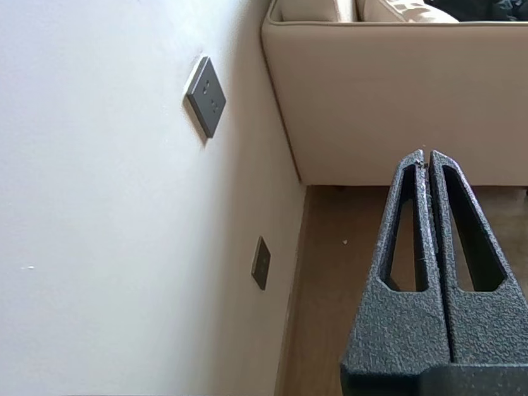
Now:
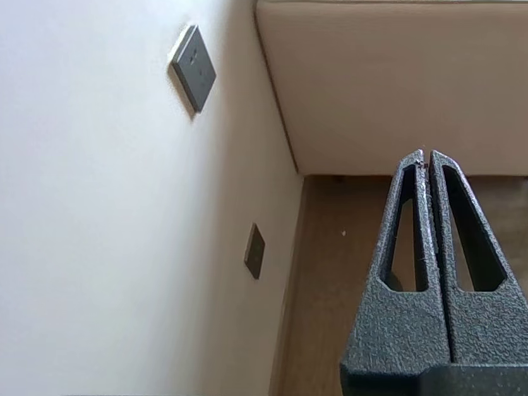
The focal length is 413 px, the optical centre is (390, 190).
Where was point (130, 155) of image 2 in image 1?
[151, 184]
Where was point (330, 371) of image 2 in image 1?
[333, 376]
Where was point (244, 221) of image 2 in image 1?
[251, 235]
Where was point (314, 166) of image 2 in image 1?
[316, 177]
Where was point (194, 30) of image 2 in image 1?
[206, 61]
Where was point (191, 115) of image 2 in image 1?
[204, 141]
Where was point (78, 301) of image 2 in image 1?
[108, 322]
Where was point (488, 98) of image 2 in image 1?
[484, 114]
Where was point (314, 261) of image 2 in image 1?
[316, 268]
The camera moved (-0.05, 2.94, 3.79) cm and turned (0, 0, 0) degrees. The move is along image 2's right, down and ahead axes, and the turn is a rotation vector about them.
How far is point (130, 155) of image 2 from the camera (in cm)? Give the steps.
In image 1: (151, 184)
Lens distortion: small
With the camera's turn undone = (151, 184) rotated by (0, 0, 0) degrees = (151, 184)
Parallax in y = 184 - 155 = 29 px
Pixels from centre = 184 - 190 = -6 px
Depth = (focal length * move down - pixels from centre * move ahead) / parallax = (413 * 2.94 - (-6) * 3.79) / 29 = (1214.22 - (-22.74)) / 29 = 1236.96 / 29 = 42.7 cm
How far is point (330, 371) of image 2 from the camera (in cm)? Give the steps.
In image 1: (333, 376)
Lens distortion: small
With the camera's turn undone = (333, 376) rotated by (0, 0, 0) degrees = (333, 376)
Parallax in y = 376 - 371 = 5 px, too small to triangulate
Depth ~ 102.0 cm
